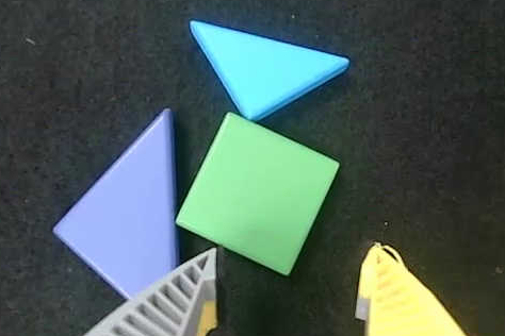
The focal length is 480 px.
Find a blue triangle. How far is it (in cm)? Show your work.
Location: (269, 67)
Edge pixels: (250, 119), (270, 39)
Apparent size = √((270 - 250)² + (119 - 39)²) = 82 px
Physical size ≈ 2.3 cm
Distance = focal length · physical size / apparent size = 480 · 2.3 / 82 = 13.5 cm
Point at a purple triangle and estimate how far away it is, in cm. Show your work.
Location: (123, 213)
Edge pixels: (108, 168), (176, 232)
Apparent size = √((176 - 108)² + (232 - 168)²) = 93 px
Physical size ≈ 2.6 cm
Distance = focal length · physical size / apparent size = 480 · 2.6 / 93 = 13.4 cm
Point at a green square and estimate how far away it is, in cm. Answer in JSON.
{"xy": [257, 192], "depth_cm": 13.2}
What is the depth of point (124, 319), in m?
0.099
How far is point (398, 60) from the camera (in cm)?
14.4
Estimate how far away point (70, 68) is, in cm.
14.6
